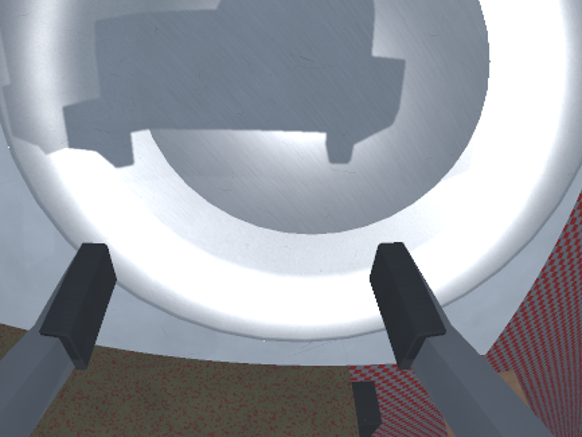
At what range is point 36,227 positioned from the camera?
15.7 cm

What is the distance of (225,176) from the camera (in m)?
0.144

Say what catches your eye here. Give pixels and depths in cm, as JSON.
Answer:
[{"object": "plate", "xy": [297, 59], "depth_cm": 12.0}]

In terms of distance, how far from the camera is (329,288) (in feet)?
0.556

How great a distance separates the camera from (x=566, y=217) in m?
0.177

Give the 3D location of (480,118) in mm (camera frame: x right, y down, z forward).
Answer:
(78, -38, 137)

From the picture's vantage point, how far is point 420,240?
16.2cm

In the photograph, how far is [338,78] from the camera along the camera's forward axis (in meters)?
0.125

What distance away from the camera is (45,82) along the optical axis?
0.104 meters

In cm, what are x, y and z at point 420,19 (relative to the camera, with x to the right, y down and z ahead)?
(4.8, -6.8, 11.4)

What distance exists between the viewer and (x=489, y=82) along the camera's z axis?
128 millimetres
